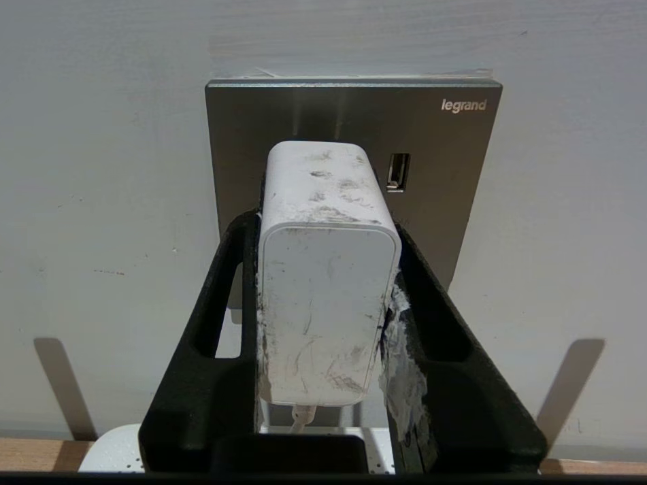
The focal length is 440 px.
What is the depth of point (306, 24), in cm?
12.5
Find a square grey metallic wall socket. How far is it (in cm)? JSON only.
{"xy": [416, 120], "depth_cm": 12.8}
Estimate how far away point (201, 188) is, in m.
0.153
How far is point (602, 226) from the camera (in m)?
0.154
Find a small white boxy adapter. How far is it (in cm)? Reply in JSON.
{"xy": [331, 247], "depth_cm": 9.4}
